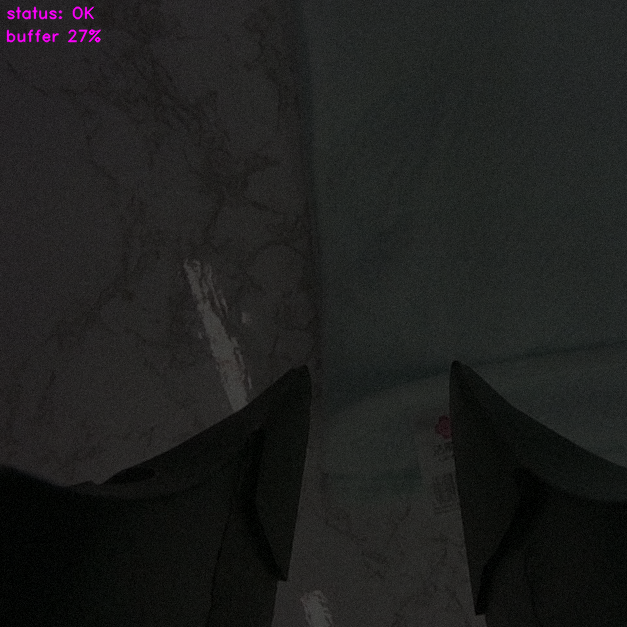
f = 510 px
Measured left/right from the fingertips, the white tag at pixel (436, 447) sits 1.0 in to the right.
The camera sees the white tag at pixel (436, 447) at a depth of 9.0 in.
